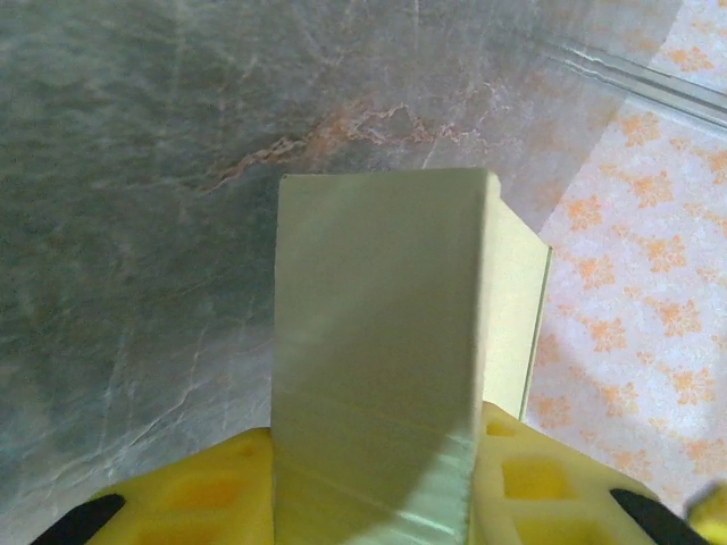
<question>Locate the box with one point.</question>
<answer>(375, 341)</answer>
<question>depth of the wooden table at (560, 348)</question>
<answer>I don't see the wooden table anywhere in the frame.</answer>
